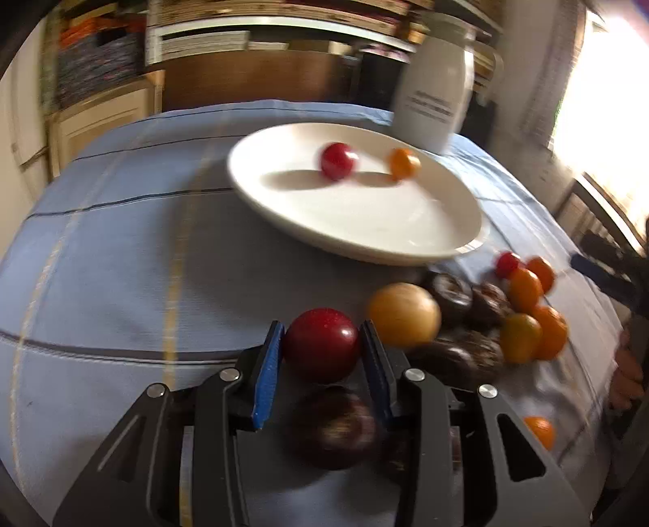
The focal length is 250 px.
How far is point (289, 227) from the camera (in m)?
0.150
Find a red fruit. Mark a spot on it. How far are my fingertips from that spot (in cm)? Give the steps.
Where the fingertips would meet: pixel (320, 332), depth ≈ 13.1 cm
Red fruit: pixel (322, 345), depth ≈ 10.4 cm
Forward = object depth - fingertip depth = 10.4 - 13.1 = -2.7 cm
Right of the fingertips ≈ 0.1 cm
Down from the fingertips ≈ -0.1 cm
Total distance = sqrt(forward^2 + right^2 + down^2) = sqrt((-2.7)^2 + 0.1^2 + (-0.1)^2) = 2.7 cm
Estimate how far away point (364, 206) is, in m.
0.227
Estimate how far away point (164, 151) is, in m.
0.279
